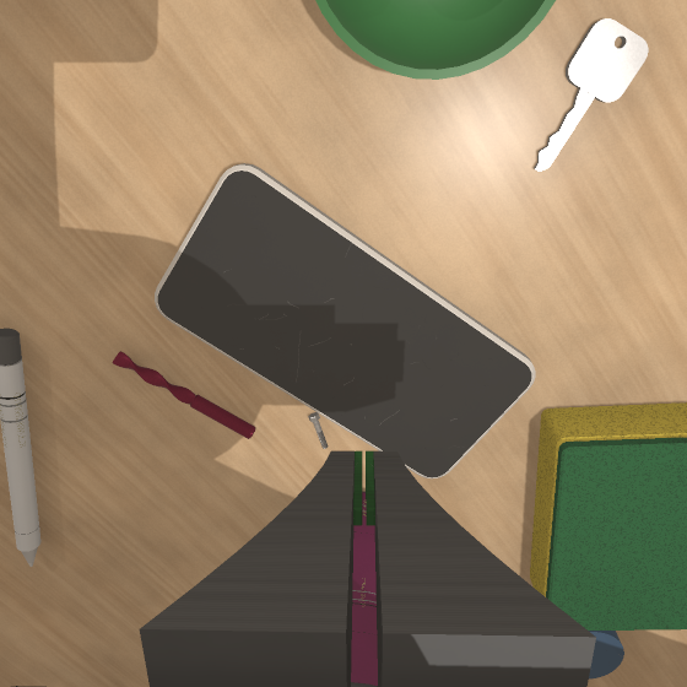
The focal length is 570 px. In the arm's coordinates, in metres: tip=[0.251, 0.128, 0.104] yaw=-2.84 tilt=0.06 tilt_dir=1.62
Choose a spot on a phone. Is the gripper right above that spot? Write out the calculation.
Phone: pixel (339, 324)
Where the gripper would land: (367, 334)
Offset right in the image ≈ -0.012 m
Offset up in the image ≈ 0.005 m
Image right, in the arm's axes = (cos(yaw), sin(yaw)) = (cos(-2.84), sin(-2.84)) = (-0.955, -0.297)
Image up, in the arm's axes = (-sin(yaw), cos(yaw)) = (0.297, -0.955)
Move = offset right × image right + offset up × image up = -0.012 × (-0.955, -0.297) + 0.005 × (0.297, -0.955) = (0.013, -0.001) m
Target = tip + move = (0.251, 0.128) + (0.013, -0.001) = (0.264, 0.127) m
Distance to move = √(0.013² + (-0.001)²) = 0.013 m
Lined up (within 0.02 m)? 0.013 < 0.02, so yes
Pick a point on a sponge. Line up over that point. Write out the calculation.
Sponge: pixel (612, 515)
Where the gripper would land: (367, 334)
Offset right in the image ≈ 0.106 m
Offset up in the image ≈ -0.073 m
Image right, in the arm's axes = (cos(yaw), sin(yaw)) = (cos(-2.84), sin(-2.84)) = (-0.955, -0.297)
Image up, in the arm's axes = (-sin(yaw), cos(yaw)) = (0.297, -0.955)
Move = offset right × image right + offset up × image up = 0.106 × (-0.955, -0.297) + (-0.073) × (0.297, -0.955) = (-0.123, 0.038) m
Target = tip + move = (0.251, 0.128) + (-0.123, 0.038) = (0.128, 0.166) m
Distance to move = √((-0.123)² + 0.038²) = 0.129 m
Lined up before moving (within 0.02 m)? 0.129 ≥ 0.02, so no
